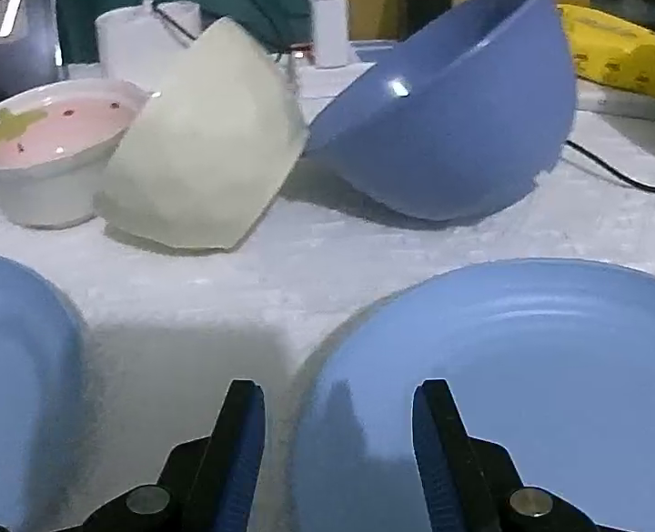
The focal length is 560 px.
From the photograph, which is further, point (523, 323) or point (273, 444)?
point (523, 323)

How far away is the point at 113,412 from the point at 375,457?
0.103m

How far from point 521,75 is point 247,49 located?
11.7cm

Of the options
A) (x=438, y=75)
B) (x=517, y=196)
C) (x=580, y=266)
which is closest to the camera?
(x=438, y=75)

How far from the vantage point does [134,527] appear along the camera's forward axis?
2.66 inches

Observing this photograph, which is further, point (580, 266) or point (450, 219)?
point (450, 219)

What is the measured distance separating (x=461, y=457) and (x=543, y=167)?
0.190m

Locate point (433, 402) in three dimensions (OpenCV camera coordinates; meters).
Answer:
(0.020, 0.027, 0.105)

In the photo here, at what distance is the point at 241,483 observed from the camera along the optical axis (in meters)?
0.087

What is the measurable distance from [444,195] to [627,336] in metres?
0.102

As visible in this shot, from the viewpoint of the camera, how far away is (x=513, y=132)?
21.7 centimetres

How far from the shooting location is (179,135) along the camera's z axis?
0.210 meters

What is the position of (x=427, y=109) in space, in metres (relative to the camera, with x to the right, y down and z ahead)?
(0.038, -0.059, 0.204)

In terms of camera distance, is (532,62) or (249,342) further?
(249,342)

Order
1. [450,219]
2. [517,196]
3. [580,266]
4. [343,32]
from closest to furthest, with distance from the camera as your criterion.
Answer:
[580,266]
[517,196]
[450,219]
[343,32]

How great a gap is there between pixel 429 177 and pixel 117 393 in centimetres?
15.8

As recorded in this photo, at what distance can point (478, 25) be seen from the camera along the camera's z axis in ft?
1.010

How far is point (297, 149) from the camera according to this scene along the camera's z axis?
0.246 metres

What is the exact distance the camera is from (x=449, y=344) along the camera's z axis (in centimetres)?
21.2

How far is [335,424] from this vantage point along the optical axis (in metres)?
0.174

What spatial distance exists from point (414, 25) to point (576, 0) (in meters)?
0.170

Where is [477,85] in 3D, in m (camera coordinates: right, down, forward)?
(0.057, -0.068, 0.199)

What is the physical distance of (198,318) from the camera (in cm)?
24.4
